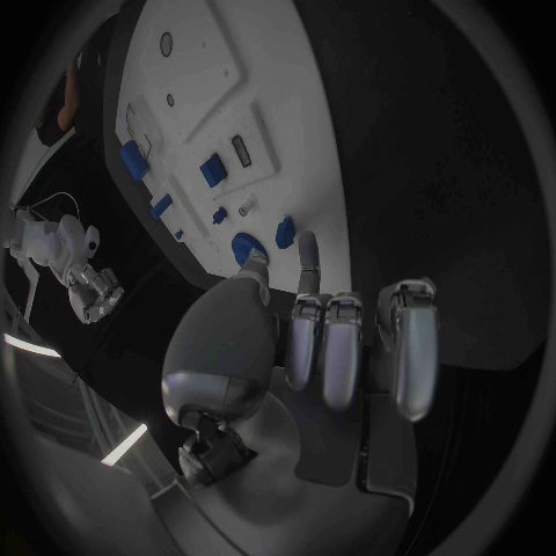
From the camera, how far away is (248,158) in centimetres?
11.8

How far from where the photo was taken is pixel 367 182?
10.1cm

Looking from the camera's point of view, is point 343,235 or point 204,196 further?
point 204,196

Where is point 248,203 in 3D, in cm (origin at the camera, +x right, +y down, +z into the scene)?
(-3.5, -6.6, 15.9)

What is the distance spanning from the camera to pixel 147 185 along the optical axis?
24.7 cm

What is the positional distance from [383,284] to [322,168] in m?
0.122

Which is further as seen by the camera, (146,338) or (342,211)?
(146,338)

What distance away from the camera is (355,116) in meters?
0.075

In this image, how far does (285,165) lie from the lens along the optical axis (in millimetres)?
119

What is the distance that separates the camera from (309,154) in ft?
0.341

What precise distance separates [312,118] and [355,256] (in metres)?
0.113

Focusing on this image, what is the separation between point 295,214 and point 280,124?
70mm

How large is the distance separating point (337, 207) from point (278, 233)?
58mm

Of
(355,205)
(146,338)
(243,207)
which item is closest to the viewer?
(355,205)

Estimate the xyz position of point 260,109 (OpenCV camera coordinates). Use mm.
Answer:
(-16, -104, 92)

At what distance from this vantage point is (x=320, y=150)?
0.322 ft

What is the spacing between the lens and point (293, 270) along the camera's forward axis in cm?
21.3

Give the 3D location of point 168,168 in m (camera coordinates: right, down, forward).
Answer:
(-0.176, -0.139, 0.184)

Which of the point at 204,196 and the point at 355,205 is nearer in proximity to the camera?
the point at 355,205

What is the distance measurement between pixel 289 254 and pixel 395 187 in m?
0.132

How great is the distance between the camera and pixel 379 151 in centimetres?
8.2

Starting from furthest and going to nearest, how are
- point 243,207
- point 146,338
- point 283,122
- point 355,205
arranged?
point 146,338
point 243,207
point 355,205
point 283,122
